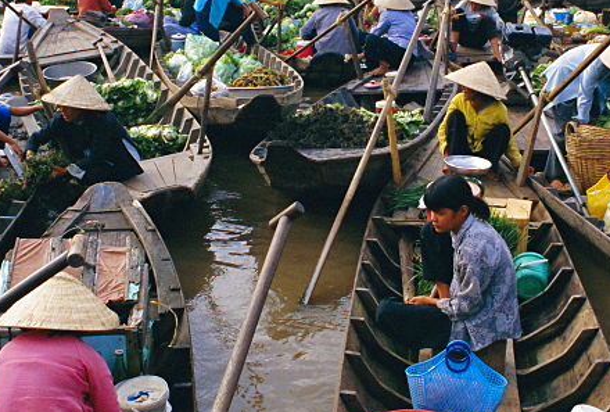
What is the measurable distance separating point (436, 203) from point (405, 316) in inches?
32.2

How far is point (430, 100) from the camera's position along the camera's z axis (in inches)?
329

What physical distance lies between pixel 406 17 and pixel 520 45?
3014mm

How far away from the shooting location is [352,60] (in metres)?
11.1

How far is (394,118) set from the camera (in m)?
7.56

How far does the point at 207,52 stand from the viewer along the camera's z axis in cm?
1039

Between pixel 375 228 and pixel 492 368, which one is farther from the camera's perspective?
pixel 375 228

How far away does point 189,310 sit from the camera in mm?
6693

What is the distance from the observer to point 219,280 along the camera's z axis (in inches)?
279

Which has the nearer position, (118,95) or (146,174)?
(146,174)

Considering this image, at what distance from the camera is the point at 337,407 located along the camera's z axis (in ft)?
13.0

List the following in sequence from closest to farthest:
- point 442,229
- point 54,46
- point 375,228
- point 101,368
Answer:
point 101,368 < point 442,229 < point 375,228 < point 54,46

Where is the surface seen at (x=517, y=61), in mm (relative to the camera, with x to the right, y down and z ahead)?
(2847, -1930, 10789)

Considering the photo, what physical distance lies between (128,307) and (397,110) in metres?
4.52

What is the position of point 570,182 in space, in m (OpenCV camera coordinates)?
(2.29, -0.21, 7.00)

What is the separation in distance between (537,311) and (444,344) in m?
0.95

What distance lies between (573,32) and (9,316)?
38.7ft

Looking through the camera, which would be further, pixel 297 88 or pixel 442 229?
pixel 297 88

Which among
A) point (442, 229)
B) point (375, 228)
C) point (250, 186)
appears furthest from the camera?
point (250, 186)

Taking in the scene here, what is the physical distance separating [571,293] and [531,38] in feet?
27.2

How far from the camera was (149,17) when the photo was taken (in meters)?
13.1

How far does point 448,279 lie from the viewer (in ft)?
16.5

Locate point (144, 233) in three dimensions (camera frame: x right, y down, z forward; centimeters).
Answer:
(-110, 19, 571)
